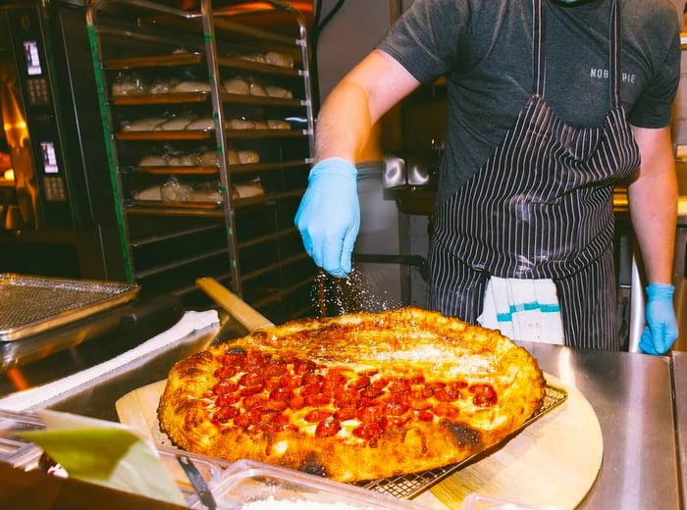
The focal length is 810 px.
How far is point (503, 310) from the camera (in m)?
1.46
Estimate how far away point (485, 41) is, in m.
1.38
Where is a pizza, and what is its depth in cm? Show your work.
Pixel: (354, 395)
Edges: (160, 404), (543, 383)
Size in the image = sqrt((543 - 160)^2 + (404 - 383)^2) = 384 px
Actual size ≈ 51.0 cm
Distance = focal length * actual size / size in the image = 810 * 51.0 / 384 = 107.6 cm
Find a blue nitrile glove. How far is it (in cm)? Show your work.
Pixel: (331, 215)
Edges: (330, 273), (332, 158)
Size in the image = sqrt((332 - 330)^2 + (273 - 158)^2) = 115 px
Actual size ≈ 17.4 cm
Distance = focal length * actual size / size in the image = 810 * 17.4 / 115 = 122.6 cm
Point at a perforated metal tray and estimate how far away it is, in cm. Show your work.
Pixel: (438, 475)
Edges: (361, 486), (565, 396)
Size in the image = sqrt((565 - 361)^2 + (486 - 396)^2) = 223 px
Actual size ≈ 25.7 cm
Distance = focal length * actual size / size in the image = 810 * 25.7 / 223 = 93.3 cm
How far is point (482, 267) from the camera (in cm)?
149.2
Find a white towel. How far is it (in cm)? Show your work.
Pixel: (523, 310)
Edges: (484, 295), (561, 324)
Size in the image = sqrt((561 - 484)^2 + (324 - 295)^2) = 82 px
Actual size ≈ 14.7 cm
Distance = focal length * actual size / size in the image = 810 * 14.7 / 82 = 145.2 cm
